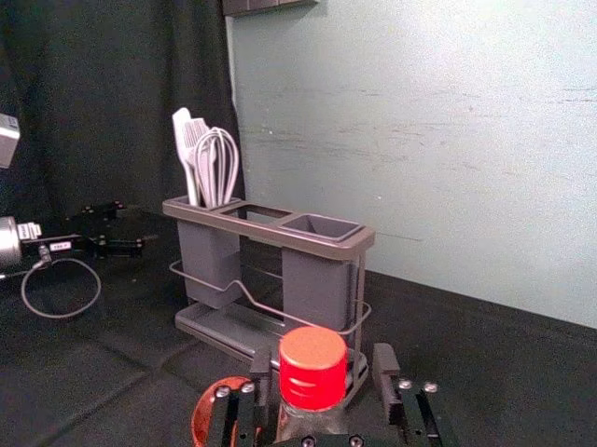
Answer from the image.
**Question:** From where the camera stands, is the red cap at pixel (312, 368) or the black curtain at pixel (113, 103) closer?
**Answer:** The red cap.

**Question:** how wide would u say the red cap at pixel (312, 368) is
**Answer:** About 31 millimeters.

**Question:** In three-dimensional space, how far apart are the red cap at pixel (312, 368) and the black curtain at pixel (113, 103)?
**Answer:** About 894 millimeters.

